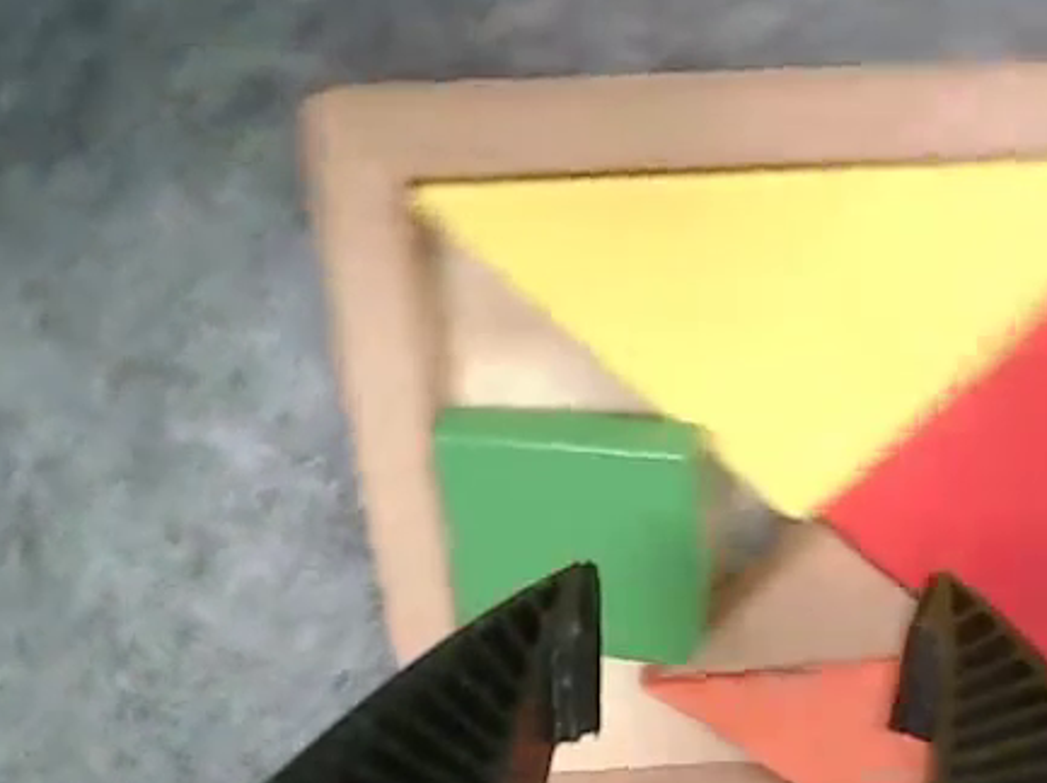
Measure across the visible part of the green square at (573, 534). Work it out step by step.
True size ~ 3.8 cm
Endpoints: (446, 528), (709, 541)
Size in the image = sqrt((709 - 446)**2 + (541 - 528)**2) = 263 px
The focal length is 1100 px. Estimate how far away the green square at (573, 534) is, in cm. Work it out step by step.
Depth = focal length * true size / size in the image = 1100 * 3.8 / 263 = 15.9 cm
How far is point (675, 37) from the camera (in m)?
0.137
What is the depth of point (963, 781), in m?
0.094
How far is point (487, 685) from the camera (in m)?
0.108
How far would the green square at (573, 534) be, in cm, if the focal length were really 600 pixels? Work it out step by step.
Depth = focal length * true size / size in the image = 600 * 3.8 / 263 = 8.7 cm
